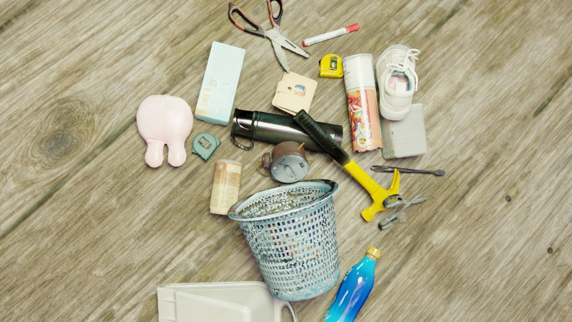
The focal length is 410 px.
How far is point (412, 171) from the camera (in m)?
0.964
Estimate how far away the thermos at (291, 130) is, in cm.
91.9
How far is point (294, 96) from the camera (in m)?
0.912
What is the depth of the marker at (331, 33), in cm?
97.9
